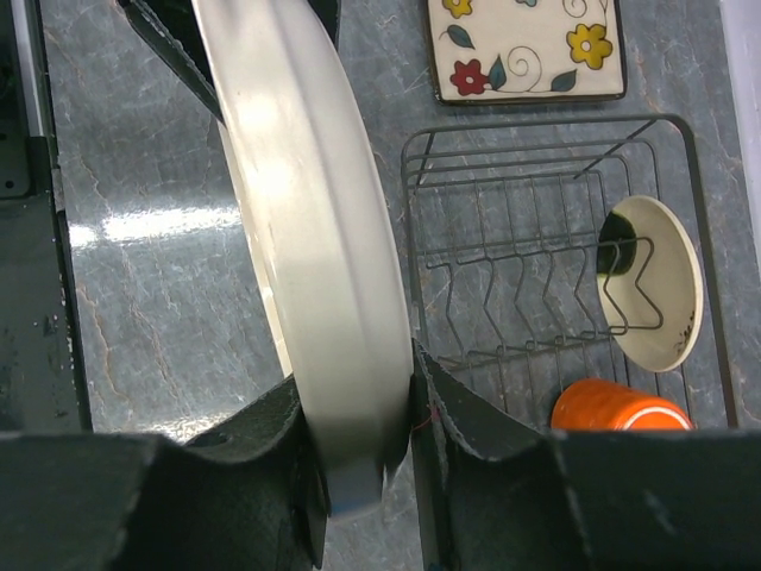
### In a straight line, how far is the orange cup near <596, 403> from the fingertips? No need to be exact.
32 centimetres

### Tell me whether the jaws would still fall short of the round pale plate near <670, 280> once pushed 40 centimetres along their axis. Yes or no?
No

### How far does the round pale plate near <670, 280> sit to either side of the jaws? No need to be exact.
24 centimetres right

